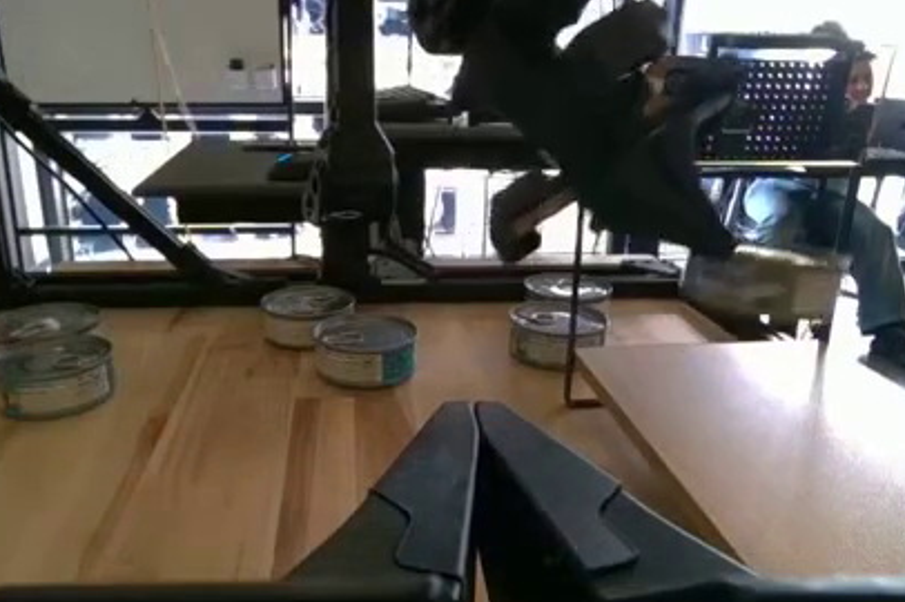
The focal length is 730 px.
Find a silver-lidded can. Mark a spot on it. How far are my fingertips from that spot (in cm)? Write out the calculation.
Where the fingertips would meet: pixel (483, 432), depth ≈ 10.9 cm
Silver-lidded can: pixel (366, 342), depth ≈ 58.2 cm
Forward = object depth - fingertip depth = 58.2 - 10.9 = 47.3 cm
Right of the fingertips ≈ -4.8 cm
Down from the fingertips ≈ 0.8 cm
Distance = sqrt(forward^2 + right^2 + down^2) = sqrt(47.3^2 + (-4.8)^2 + 0.8^2) = 47.5 cm
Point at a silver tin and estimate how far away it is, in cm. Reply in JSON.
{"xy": [54, 375], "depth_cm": 51.8}
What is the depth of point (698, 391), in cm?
46.9
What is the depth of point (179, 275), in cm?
77.6
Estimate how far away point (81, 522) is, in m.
0.40
